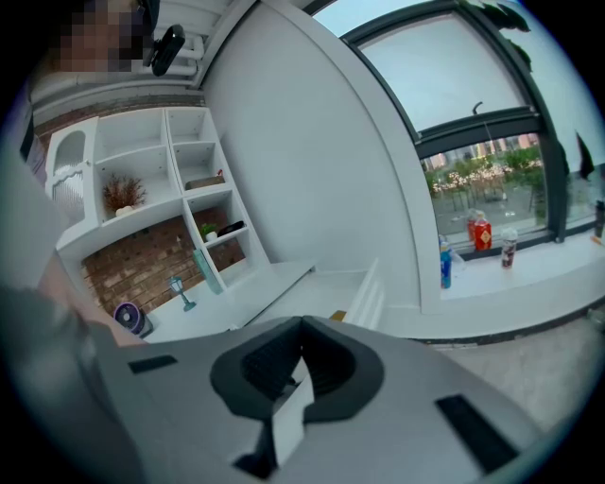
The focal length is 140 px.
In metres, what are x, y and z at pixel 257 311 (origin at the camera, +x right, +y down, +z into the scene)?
(-0.134, 0.194, 0.378)

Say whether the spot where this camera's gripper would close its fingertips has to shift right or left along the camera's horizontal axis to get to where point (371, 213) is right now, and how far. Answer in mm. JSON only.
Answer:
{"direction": "right", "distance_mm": 281}

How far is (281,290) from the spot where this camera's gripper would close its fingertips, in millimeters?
368

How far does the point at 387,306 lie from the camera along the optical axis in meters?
0.651

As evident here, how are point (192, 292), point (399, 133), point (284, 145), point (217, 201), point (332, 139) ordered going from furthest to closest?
point (217, 201), point (192, 292), point (284, 145), point (332, 139), point (399, 133)

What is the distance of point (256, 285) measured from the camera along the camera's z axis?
1.875 feet

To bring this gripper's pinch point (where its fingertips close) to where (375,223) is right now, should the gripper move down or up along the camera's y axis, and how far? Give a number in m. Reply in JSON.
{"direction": "up", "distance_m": 0.139}

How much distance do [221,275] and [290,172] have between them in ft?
2.399

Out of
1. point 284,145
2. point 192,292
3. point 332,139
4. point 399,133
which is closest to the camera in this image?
point 399,133

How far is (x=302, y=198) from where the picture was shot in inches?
26.78

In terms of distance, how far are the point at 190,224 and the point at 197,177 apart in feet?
1.371

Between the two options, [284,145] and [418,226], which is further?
[284,145]

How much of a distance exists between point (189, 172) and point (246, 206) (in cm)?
46.0

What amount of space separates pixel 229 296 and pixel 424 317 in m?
0.909

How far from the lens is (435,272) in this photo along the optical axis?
1.503 feet

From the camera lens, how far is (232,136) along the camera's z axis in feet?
2.476

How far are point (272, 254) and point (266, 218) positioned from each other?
0.247m

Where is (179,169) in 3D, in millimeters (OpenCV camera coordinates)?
(-804, -481, 679)

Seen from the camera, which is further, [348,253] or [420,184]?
[348,253]

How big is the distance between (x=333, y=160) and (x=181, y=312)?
3.438 ft

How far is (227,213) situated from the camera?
0.854 metres

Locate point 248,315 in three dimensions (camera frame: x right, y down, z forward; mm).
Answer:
(-161, 204, 370)

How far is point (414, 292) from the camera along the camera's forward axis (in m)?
0.549

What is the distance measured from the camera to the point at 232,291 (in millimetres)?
614

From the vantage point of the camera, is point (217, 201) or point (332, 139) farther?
point (217, 201)

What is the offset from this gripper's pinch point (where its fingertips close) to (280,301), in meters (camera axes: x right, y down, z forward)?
(-0.069, 0.130, 0.329)

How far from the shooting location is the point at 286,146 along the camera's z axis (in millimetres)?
610
